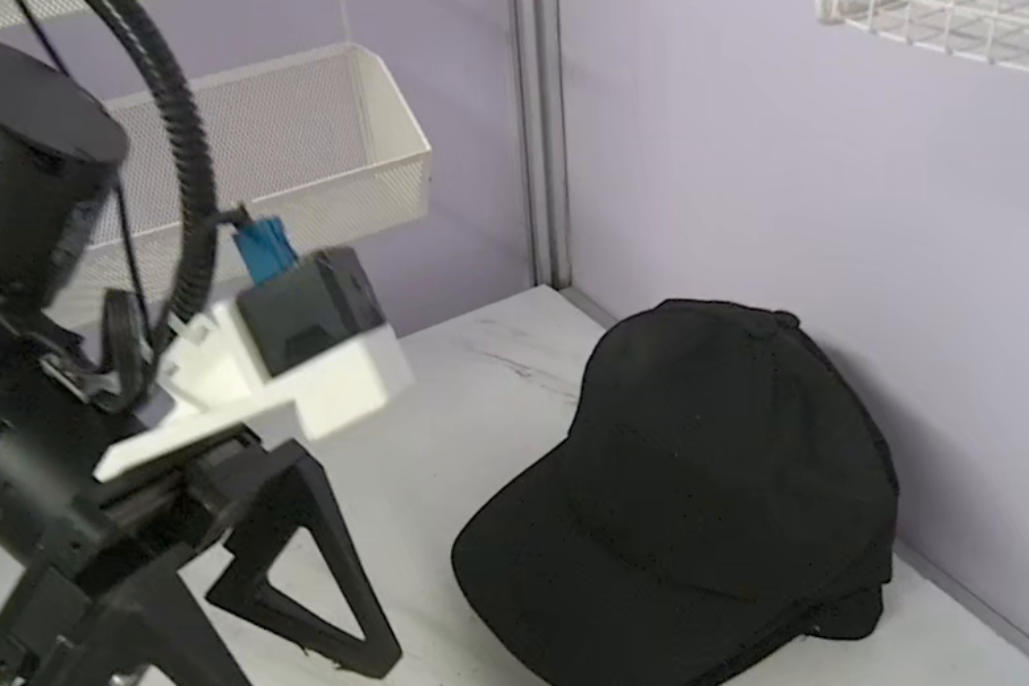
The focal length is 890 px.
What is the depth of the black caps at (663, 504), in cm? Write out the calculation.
Physical size: about 23.7 cm
Edge pixels: (454, 577), (880, 429)
Apparent size = sqrt((880 - 454)^2 + (577 - 429)^2) = 451 px
Distance = focal length * physical size / apparent size = 890 * 23.7 / 451 = 46.8 cm
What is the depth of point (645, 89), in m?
0.662
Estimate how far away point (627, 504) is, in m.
0.473
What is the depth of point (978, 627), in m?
0.485
